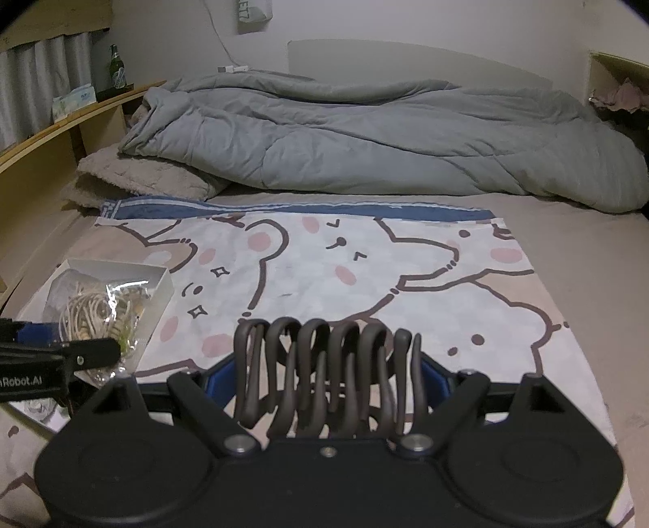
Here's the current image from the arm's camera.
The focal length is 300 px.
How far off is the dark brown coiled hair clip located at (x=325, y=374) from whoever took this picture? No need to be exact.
12 centimeters.
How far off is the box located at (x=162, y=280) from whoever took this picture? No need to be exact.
43 centimeters.
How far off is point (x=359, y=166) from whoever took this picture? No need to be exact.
70 centimeters.
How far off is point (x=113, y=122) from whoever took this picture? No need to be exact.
79 centimeters.
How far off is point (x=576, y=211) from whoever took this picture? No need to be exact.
67 centimeters.
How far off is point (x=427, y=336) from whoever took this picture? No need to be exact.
39 centimeters.
